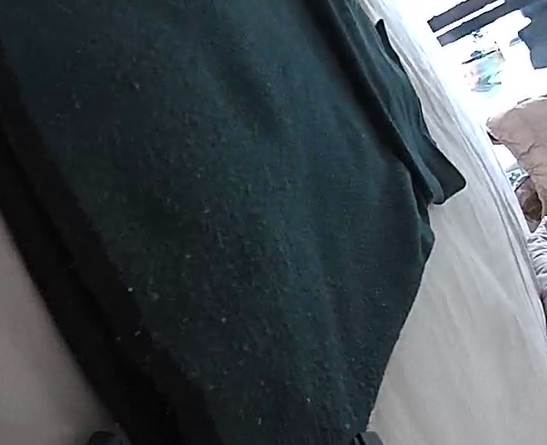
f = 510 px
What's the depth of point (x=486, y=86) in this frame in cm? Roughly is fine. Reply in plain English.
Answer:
The distance from the camera to point (x=486, y=86) is 315 centimetres.
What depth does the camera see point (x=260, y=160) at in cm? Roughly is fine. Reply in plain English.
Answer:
The depth of point (x=260, y=160) is 19 centimetres.
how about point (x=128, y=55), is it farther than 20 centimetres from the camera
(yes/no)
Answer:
no
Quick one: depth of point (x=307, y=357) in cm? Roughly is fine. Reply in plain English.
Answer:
The distance from the camera to point (x=307, y=357) comes out to 16 centimetres.
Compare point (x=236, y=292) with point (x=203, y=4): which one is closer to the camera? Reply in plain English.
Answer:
Between point (x=236, y=292) and point (x=203, y=4), the one closer to the camera is point (x=236, y=292).
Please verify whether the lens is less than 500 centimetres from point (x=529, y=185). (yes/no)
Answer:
yes
